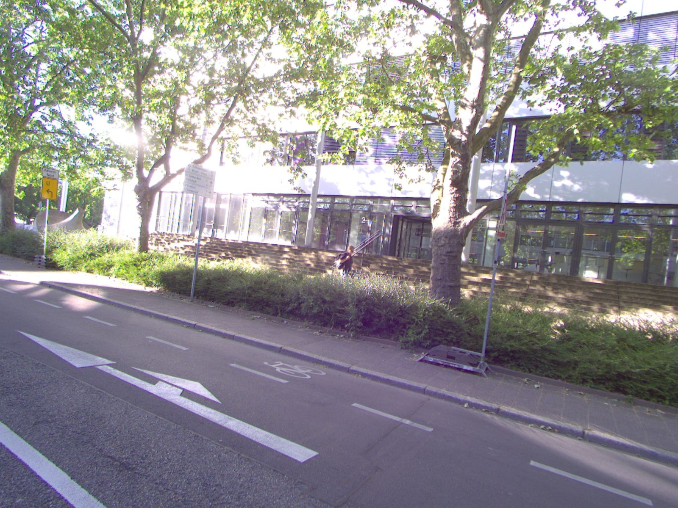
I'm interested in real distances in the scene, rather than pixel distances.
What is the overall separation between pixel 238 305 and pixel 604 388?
25.7ft

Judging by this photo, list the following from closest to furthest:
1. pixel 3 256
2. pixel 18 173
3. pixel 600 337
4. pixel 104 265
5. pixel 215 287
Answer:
pixel 600 337 → pixel 215 287 → pixel 104 265 → pixel 3 256 → pixel 18 173

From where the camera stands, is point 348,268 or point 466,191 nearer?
point 466,191

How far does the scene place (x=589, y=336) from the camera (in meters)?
7.71

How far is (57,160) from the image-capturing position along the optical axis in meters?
21.7

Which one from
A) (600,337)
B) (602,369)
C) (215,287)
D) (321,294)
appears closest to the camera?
(602,369)

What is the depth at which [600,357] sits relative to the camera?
7069 mm

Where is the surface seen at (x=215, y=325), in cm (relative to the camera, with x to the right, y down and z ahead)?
(-261, 145, 865)

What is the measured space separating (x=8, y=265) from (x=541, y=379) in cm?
1720

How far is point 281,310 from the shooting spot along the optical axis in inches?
395

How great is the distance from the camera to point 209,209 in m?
35.2

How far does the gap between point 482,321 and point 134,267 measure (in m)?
10.3

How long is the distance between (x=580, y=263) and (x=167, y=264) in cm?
1673

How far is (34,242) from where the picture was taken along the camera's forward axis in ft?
51.7

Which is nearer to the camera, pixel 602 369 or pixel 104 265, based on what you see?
pixel 602 369

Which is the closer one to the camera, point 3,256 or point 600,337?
point 600,337

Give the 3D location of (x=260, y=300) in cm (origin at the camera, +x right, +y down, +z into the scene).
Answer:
(-197, 112, 1032)

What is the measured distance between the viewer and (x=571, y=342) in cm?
819

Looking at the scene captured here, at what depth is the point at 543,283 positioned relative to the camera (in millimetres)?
14671

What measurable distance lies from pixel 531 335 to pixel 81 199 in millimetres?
59492

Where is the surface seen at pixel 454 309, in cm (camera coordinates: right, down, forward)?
(234, 109, 863)

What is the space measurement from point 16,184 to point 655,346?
25166 millimetres

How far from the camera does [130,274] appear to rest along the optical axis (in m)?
12.7
